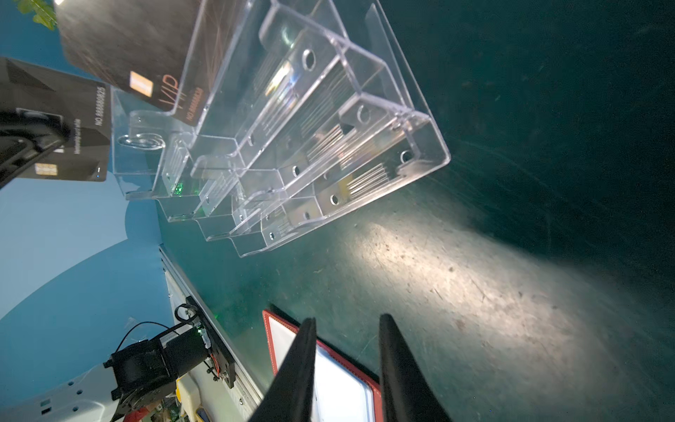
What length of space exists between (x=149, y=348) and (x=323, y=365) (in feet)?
1.244

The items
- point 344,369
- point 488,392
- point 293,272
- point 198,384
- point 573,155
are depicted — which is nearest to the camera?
point 573,155

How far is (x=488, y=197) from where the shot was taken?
0.348 ft

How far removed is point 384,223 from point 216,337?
0.445 meters

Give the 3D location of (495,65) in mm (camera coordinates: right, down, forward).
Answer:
(64, -51, 95)

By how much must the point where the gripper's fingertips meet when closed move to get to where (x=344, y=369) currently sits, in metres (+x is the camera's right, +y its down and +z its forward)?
(0.006, 0.075, 0.096)

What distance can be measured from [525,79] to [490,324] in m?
0.103

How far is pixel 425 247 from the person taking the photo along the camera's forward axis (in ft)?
0.428

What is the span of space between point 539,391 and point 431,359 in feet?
0.165

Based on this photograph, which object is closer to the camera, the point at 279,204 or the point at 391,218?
the point at 391,218

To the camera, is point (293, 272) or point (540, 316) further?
point (293, 272)

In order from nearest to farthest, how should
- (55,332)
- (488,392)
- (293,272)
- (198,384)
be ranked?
1. (488,392)
2. (293,272)
3. (55,332)
4. (198,384)

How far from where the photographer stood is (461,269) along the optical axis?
120mm

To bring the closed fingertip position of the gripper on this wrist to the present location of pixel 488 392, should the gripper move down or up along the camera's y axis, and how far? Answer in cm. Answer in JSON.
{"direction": "down", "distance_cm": 4.1}

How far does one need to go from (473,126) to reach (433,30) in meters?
0.044

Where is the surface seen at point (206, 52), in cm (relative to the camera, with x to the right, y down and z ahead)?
(-6.3, -6.8, 11.4)

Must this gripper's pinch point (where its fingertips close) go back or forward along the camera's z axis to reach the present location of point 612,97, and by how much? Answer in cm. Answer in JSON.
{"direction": "back", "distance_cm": 1.8}

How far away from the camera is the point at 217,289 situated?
15.33 inches

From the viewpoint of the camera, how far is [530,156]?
94mm

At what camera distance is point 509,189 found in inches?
3.94

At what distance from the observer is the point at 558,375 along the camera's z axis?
4.01 inches

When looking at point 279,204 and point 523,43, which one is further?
point 279,204

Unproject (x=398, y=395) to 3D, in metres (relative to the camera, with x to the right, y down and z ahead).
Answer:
(0.018, 0.053, 0.069)

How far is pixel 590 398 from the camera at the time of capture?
9.7 cm

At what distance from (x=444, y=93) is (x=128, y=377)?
0.536 meters

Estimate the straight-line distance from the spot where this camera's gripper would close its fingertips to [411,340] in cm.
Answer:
7.8

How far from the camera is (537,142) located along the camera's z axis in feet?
0.299
